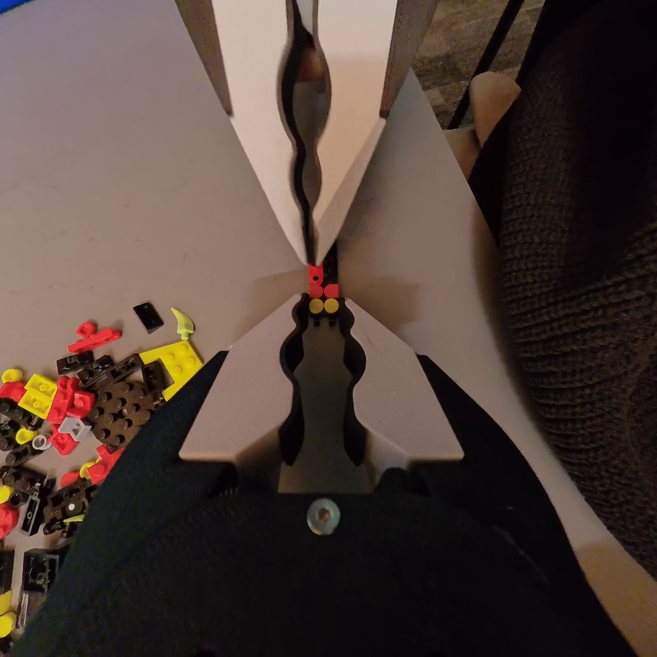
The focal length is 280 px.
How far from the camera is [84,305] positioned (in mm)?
153

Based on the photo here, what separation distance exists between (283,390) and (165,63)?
0.243 meters

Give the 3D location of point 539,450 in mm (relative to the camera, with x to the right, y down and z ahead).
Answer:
(109, 63, 142)

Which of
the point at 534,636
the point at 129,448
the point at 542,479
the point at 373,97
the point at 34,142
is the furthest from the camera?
the point at 34,142

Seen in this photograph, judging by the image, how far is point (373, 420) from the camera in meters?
0.072

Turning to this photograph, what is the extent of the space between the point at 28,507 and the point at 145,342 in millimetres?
89

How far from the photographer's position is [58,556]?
0.115 m

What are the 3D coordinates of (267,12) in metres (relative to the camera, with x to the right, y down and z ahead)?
(-0.020, -0.103, 0.090)

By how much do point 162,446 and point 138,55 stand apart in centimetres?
26.0

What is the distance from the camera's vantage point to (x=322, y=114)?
180mm

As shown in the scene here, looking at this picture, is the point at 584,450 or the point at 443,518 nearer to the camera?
the point at 443,518

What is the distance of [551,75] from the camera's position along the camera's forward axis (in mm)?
143

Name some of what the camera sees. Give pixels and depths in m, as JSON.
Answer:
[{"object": "black tile", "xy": [148, 317], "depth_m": 0.151}, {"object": "yellow wedge plate", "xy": [178, 359], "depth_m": 0.145}, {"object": "small lego assembly", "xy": [324, 297], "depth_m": 0.149}]

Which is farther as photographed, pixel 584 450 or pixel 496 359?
pixel 496 359

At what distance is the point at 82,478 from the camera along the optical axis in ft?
0.433

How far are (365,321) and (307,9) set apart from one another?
0.126 meters

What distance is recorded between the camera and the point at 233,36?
9.4 centimetres

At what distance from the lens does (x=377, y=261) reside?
161 mm
